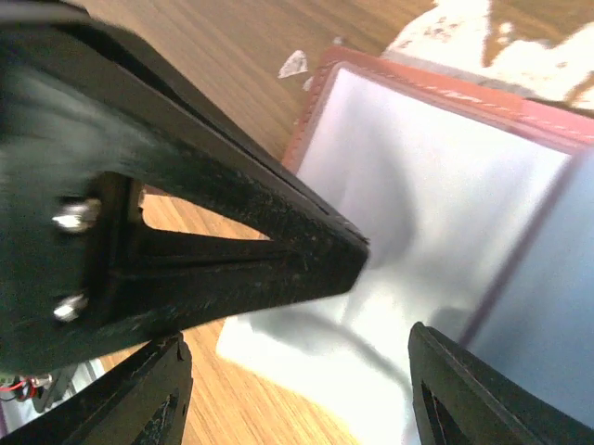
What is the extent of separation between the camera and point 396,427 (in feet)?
0.345

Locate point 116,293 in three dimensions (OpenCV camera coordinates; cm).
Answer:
(-4.1, 1.6, 8.1)

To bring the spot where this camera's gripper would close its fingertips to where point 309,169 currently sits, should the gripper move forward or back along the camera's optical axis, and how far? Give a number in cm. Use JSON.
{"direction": "forward", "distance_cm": 2.9}

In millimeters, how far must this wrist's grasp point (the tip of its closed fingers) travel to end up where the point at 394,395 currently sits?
34

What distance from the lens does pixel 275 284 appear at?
0.285 feet

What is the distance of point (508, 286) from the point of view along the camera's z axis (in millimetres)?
89

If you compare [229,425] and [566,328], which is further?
[229,425]

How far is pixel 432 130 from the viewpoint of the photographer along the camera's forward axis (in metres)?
0.100

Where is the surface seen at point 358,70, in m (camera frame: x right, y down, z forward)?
(0.019, -0.048, 0.114)

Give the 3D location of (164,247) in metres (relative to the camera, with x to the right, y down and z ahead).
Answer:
(-0.037, 0.006, 0.099)

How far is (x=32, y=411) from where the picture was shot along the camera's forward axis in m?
0.267

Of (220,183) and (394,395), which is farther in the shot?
(394,395)

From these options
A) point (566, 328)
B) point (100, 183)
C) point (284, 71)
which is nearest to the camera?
point (100, 183)

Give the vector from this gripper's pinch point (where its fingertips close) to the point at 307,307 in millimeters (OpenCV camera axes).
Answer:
(3, -4, 29)

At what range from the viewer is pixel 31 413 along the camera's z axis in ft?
0.882

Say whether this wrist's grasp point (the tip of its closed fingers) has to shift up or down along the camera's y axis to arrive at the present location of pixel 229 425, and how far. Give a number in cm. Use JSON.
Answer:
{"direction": "down", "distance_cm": 4.9}

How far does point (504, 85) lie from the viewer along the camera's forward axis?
90mm

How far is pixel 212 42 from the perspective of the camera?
154 mm

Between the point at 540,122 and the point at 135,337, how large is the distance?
0.105 m

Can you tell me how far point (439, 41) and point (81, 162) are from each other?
0.094m

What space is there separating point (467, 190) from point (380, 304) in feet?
0.134

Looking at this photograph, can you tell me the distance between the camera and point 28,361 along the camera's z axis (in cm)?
6.9

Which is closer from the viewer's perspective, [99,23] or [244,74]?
[99,23]

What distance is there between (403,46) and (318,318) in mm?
88

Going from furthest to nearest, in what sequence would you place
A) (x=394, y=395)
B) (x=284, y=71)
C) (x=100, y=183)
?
(x=284, y=71) → (x=394, y=395) → (x=100, y=183)

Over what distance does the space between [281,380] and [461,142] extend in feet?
0.325

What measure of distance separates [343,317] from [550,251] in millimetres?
59
